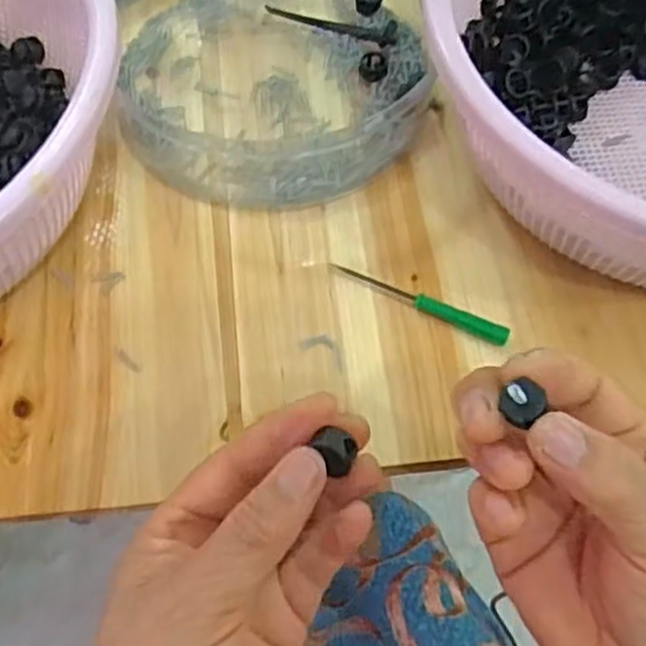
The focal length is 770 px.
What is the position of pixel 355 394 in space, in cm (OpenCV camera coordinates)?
(1.6, 3.5, 37.7)

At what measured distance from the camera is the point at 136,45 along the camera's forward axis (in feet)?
1.582

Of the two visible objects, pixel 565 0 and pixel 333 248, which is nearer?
pixel 333 248

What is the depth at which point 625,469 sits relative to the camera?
0.739ft

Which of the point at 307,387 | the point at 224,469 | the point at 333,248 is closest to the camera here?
the point at 224,469

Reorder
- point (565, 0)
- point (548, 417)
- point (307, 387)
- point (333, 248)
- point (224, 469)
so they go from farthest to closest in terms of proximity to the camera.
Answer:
point (565, 0), point (333, 248), point (307, 387), point (224, 469), point (548, 417)

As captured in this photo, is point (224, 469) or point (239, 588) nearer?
point (239, 588)

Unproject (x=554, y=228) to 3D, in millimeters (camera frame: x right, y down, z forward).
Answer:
(112, -46, 374)

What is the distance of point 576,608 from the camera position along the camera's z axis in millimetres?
263

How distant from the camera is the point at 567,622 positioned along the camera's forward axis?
26.2 cm

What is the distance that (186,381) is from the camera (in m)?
0.381

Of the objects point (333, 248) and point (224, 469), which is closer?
point (224, 469)

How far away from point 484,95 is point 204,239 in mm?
169

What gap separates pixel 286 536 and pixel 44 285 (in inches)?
8.93

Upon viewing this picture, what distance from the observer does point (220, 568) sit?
237 millimetres

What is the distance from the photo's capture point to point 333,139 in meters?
0.446

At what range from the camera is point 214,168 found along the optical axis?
437mm

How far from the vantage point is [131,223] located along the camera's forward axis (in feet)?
1.391

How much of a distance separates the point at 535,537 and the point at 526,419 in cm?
6.1

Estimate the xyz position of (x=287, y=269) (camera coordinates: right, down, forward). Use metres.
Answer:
(-0.019, -0.029, 0.411)

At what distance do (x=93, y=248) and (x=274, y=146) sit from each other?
4.61 inches

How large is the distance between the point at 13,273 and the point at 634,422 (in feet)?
0.900
